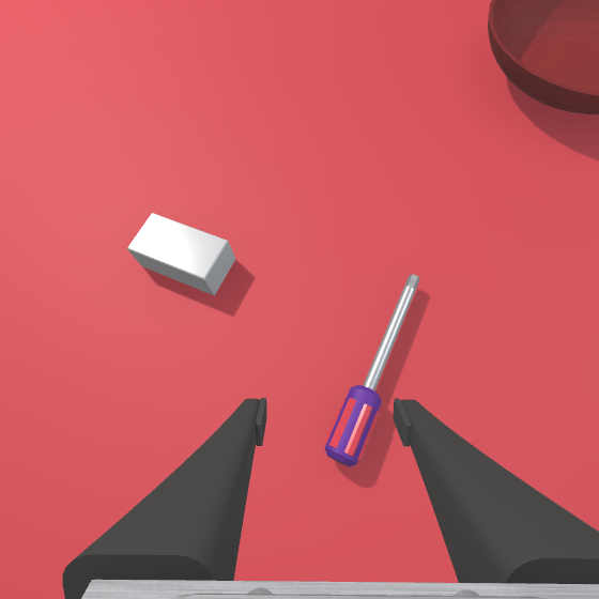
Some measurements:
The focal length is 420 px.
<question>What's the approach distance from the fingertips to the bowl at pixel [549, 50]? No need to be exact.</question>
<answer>27 cm</answer>
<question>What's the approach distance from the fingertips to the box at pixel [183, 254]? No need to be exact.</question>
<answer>14 cm</answer>
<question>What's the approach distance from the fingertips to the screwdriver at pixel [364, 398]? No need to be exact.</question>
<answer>8 cm</answer>
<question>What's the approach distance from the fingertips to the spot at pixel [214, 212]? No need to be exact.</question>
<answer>19 cm</answer>
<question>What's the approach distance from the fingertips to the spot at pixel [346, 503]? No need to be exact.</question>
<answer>6 cm</answer>
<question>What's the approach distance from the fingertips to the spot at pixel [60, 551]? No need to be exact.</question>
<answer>5 cm</answer>
